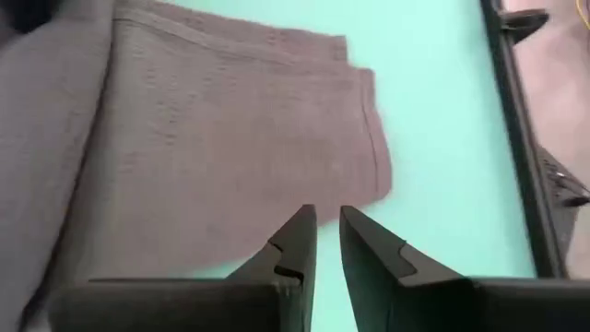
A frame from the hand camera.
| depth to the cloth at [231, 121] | 22.0 centimeters |
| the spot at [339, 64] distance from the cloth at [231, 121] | 11.8 centimeters |
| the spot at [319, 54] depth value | 26.7 centimeters |
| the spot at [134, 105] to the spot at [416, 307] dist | 20.3 centimeters |
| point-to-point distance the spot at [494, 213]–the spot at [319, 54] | 23.3 centimeters |
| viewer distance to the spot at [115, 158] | 18.3 centimeters |
